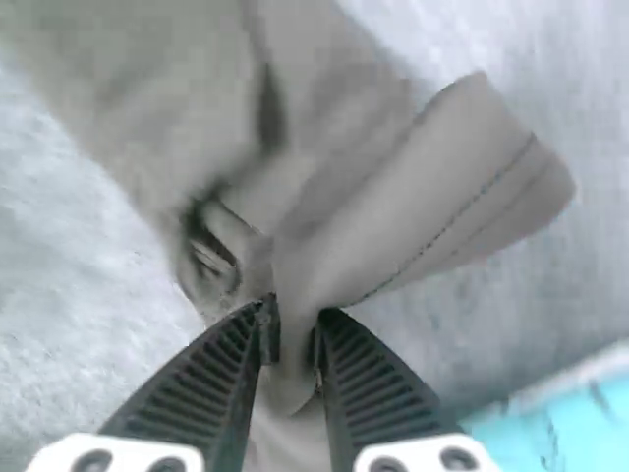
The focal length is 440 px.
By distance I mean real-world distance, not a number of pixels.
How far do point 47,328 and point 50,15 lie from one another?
0.150 metres

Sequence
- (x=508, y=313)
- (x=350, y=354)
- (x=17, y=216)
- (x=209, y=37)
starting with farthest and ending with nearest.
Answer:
(x=508, y=313)
(x=17, y=216)
(x=209, y=37)
(x=350, y=354)

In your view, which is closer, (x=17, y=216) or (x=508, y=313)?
(x=17, y=216)

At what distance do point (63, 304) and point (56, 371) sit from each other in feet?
0.129

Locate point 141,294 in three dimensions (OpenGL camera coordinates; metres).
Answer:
(-0.095, -0.030, -0.229)

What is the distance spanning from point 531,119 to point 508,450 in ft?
0.543

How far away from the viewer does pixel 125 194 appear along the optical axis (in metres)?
0.213

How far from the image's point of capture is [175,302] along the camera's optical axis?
0.232 m

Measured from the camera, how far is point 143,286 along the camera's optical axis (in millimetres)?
228

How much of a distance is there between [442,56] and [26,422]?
0.291 meters

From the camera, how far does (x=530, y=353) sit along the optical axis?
0.258 metres

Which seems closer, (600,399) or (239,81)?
(239,81)

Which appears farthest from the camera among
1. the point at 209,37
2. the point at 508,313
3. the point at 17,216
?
the point at 508,313

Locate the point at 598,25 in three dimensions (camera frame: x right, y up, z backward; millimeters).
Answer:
(132, 102, -214)

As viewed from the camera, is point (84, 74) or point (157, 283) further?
point (157, 283)

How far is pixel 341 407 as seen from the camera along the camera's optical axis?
0.296 feet

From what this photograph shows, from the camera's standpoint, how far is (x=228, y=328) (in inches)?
4.46

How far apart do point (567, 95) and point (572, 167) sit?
3.6 centimetres

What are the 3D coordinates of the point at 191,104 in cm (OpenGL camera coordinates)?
(-5.8, 5.8, -19.5)

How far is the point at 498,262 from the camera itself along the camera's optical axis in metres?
0.242

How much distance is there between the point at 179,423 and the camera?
0.268 feet

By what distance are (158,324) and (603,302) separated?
0.248m

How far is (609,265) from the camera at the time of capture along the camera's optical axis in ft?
0.813
